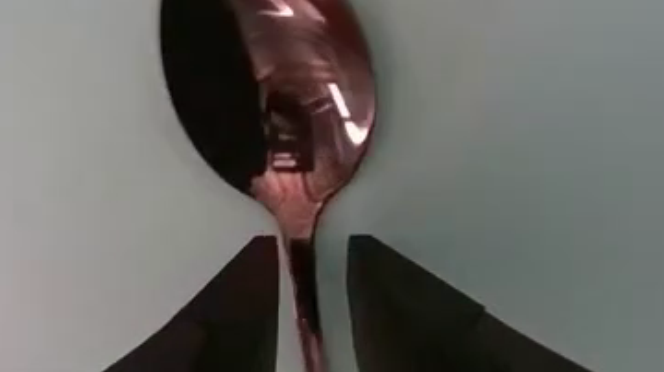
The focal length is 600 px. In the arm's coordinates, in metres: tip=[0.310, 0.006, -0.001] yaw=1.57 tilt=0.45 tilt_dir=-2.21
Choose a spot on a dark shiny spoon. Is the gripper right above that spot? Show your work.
Dark shiny spoon: at (264, 58)
Spot straight below the gripper: (310, 259)
Gap right in the picture ≈ -0.006 m
Gap up in the picture ≈ 0.036 m
Picture right, in the arm's axes = (cos(yaw), sin(yaw)) = (cos(1.57), sin(1.57)) = (0.001, 1.000)
Picture up, in the arm's axes = (-sin(yaw), cos(yaw)) = (-1.000, 0.001)
Move = gap right × picture right + gap up × picture up = -0.006 × (0.001, 1.000) + 0.036 × (-1.000, 0.001) = (-0.036, -0.006) m
Goal = tip + move = (0.310, 0.006) + (-0.036, -0.006) = (0.274, 0.000) m
Distance to move = √((-0.036)² + (-0.006)²) = 0.036 m
Lined up (within 0.02 m)? 0.036 ≥ 0.02, so no
